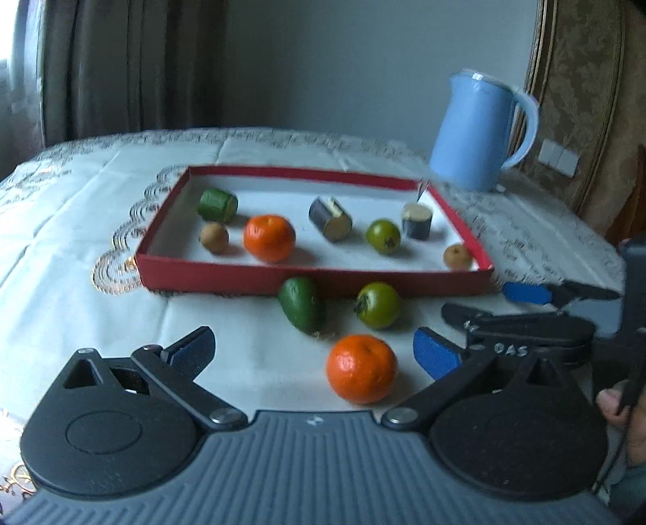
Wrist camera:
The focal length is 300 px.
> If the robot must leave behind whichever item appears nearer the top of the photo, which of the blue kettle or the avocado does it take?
the avocado
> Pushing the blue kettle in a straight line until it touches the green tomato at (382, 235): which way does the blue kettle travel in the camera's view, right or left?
left
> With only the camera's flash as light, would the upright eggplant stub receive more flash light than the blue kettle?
yes
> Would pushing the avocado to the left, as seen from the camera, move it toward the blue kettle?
no
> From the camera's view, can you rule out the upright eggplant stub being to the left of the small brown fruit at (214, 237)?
yes
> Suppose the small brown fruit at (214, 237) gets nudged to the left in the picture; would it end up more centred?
no
